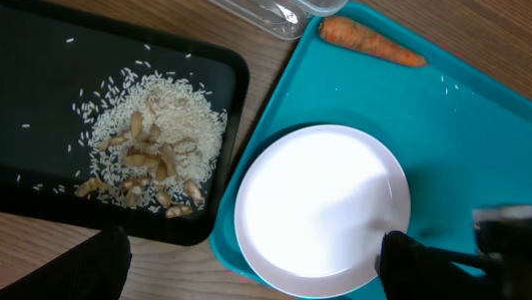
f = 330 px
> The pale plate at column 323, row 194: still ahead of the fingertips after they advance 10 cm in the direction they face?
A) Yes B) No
A) Yes
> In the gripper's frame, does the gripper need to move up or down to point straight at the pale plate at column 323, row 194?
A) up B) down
B) down
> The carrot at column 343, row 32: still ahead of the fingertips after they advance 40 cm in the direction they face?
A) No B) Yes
A) No
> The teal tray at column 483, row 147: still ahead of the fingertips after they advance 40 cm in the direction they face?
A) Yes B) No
B) No
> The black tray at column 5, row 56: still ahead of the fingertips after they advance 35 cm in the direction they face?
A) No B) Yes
A) No
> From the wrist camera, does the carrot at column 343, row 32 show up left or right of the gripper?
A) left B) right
B) right
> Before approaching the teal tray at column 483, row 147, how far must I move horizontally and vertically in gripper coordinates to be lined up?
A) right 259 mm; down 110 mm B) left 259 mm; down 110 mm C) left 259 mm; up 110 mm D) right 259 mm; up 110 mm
A) right 259 mm; down 110 mm
